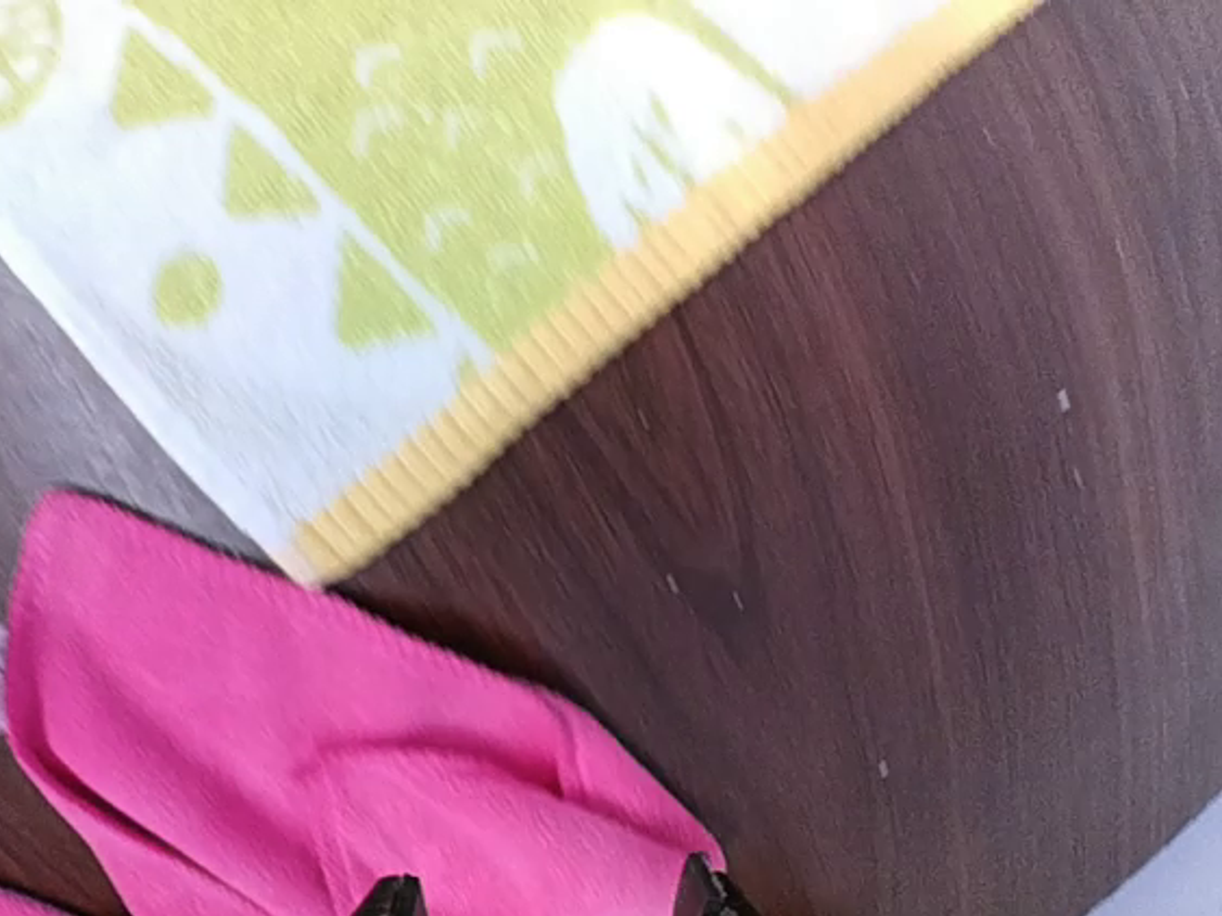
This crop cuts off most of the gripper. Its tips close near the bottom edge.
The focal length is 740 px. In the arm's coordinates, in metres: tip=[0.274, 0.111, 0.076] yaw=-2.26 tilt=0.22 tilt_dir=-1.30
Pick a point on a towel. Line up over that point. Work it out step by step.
Towel: at (257, 749)
Where the gripper would land: (511, 701)
Error right in the picture ≈ -0.058 m
Error up in the picture ≈ -0.010 m
Picture right, in the arm's axes = (cos(yaw), sin(yaw)) = (cos(-2.26), sin(-2.26)) = (-0.636, -0.772)
Picture up, in the arm's axes = (-sin(yaw), cos(yaw)) = (0.772, -0.636)
Move = error right × picture right + error up × picture up = -0.058 × (-0.636, -0.772) + (-0.010) × (0.772, -0.636) = (0.029, 0.051) m
New position = tip + move = (0.274, 0.111) + (0.029, 0.051) = (0.303, 0.162) m
Distance to move = √(0.029² + 0.051²) = 0.059 m
Lined up before the move (within 0.02 m)? 0.059 ≥ 0.02, so no
